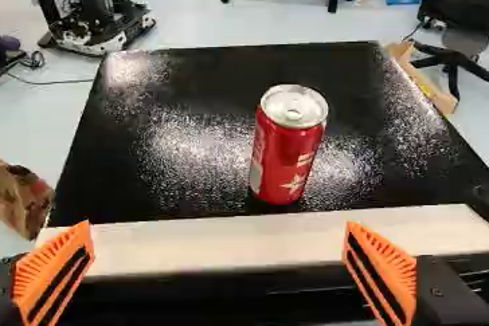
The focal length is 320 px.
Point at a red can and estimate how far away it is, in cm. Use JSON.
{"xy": [282, 158], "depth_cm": 26.6}
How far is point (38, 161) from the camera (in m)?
1.471
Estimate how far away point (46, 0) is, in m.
2.095
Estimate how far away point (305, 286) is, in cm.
26.9
